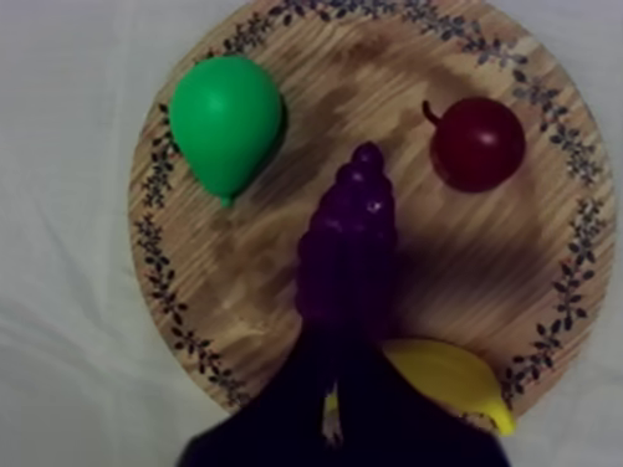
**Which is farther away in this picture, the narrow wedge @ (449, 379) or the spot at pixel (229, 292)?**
The spot at pixel (229, 292)

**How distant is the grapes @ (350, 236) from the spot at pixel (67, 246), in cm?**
Approximately 25.7 cm

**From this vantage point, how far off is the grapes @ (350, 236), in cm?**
Approximately 24.9 cm

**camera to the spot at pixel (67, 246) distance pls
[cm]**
Approximately 37.1 cm

